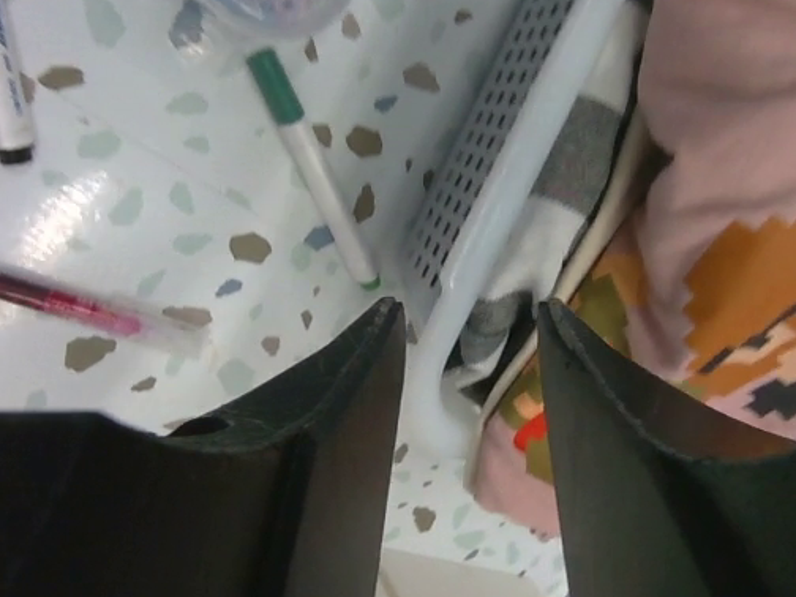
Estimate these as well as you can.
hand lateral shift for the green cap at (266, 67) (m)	0.082 left
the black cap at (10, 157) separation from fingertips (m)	0.177
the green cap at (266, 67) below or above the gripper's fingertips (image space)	above
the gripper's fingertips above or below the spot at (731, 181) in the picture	below
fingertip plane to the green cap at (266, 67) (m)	0.130
